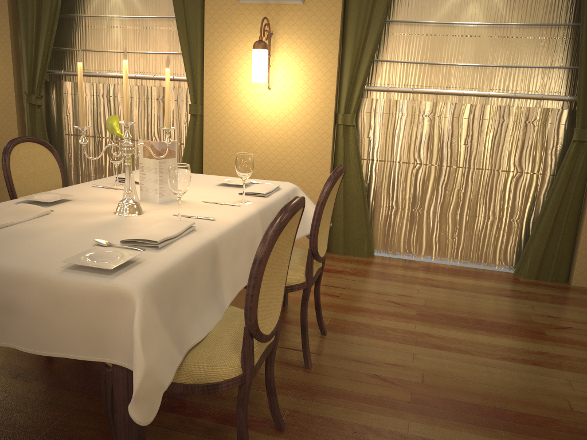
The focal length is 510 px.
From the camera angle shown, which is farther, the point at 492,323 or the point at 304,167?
the point at 304,167

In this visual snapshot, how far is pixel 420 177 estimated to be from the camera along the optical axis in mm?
4011

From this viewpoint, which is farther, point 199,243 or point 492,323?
point 492,323

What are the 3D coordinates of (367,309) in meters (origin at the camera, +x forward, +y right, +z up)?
(3.11, 0.45, -0.55)

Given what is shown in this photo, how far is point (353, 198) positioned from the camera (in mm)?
4024

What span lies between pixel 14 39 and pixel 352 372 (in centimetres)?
417

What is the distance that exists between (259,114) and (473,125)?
1650 millimetres

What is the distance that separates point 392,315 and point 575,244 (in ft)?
5.57

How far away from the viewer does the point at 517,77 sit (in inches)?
147

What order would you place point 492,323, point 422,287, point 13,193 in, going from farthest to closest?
point 422,287 > point 492,323 > point 13,193

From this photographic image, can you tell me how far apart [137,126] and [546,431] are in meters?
3.86

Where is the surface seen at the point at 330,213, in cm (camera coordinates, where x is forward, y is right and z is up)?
(255, 19, 3)

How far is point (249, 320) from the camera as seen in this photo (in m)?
1.47

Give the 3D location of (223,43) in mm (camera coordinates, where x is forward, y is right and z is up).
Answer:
(3993, -552, 1385)

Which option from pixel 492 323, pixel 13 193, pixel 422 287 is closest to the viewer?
pixel 13 193

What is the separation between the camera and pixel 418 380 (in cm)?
236

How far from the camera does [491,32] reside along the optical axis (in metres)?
3.71

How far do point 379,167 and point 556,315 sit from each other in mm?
1658

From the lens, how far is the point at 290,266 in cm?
238

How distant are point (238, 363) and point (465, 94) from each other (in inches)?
118

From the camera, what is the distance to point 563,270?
3.76 meters

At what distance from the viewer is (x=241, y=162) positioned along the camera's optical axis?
90.3 inches

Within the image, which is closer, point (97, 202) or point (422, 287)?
point (97, 202)
